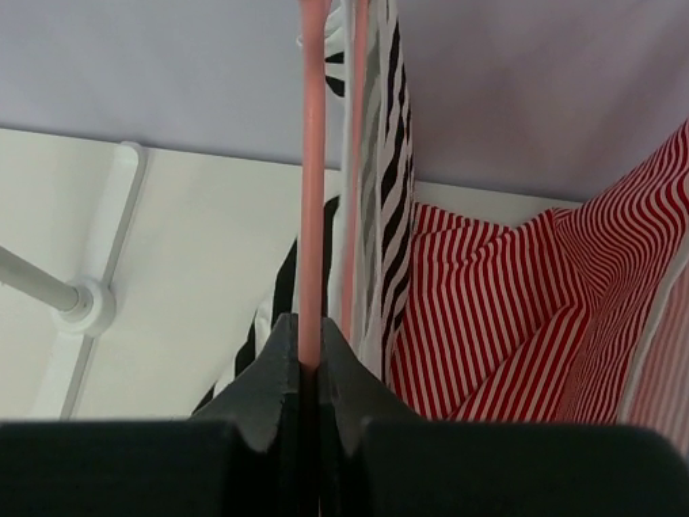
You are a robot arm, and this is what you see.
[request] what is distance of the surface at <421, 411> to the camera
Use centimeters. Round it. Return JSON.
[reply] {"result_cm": 48}
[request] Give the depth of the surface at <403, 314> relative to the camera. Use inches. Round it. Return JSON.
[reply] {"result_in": 20}
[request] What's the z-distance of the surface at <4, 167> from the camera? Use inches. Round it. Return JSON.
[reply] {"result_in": 23}
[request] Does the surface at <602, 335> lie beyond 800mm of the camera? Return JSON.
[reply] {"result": false}
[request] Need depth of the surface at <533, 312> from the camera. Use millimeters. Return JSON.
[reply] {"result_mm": 498}
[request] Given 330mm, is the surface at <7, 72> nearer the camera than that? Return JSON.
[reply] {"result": false}
